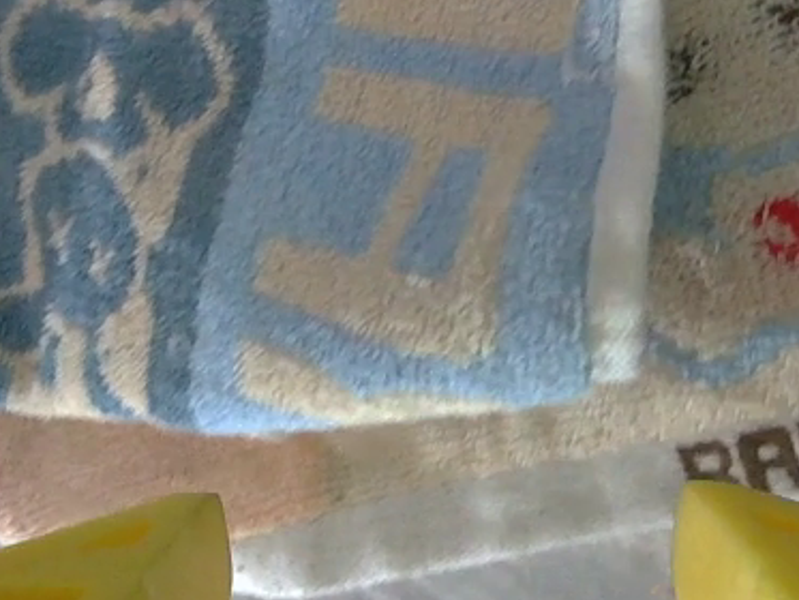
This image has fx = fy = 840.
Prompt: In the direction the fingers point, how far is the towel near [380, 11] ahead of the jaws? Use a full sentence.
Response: Counting only the direction the gripper points, the towel near [380, 11] is ahead of the jaw tips by 2.4 inches.

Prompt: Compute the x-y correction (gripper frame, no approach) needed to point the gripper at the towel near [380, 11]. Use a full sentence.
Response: The sideways and vertical offset from the gripper's axis to the towel near [380, 11] is 0.4 inches to the left and 1.7 inches up.

